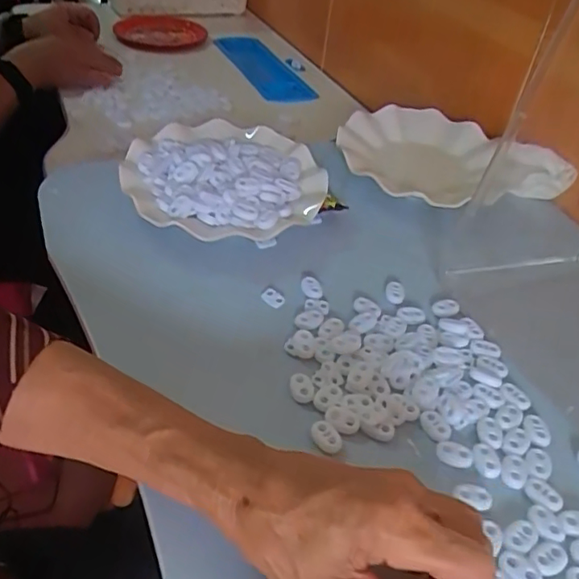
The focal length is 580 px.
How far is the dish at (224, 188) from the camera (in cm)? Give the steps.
Edges: (119, 175), (328, 186)
True size ≈ 18.9 cm
Size in the image = √((328 − 119)² + (186 − 175)²) = 209 px
Distance from the camera = focal length × true size ÷ size in the image = 580 × 18.9 ÷ 209 = 52.4 cm
